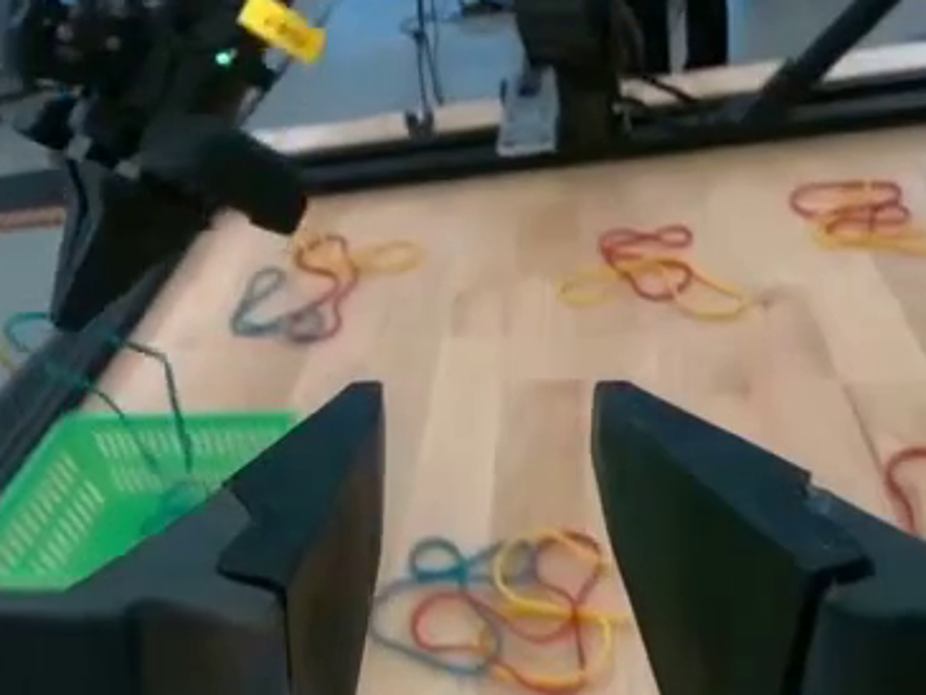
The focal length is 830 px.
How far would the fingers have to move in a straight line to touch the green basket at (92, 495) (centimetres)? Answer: 43.0
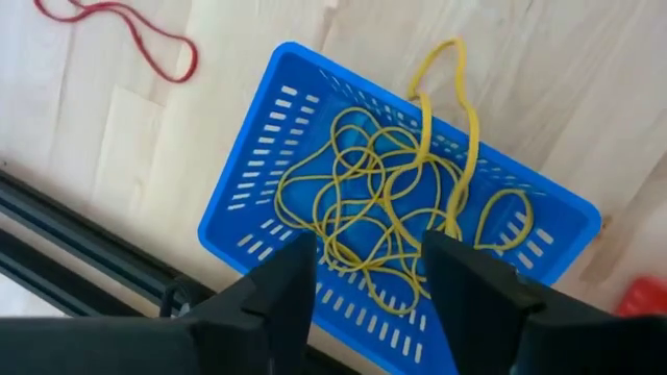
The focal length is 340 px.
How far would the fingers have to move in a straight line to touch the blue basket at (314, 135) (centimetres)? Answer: 11.4
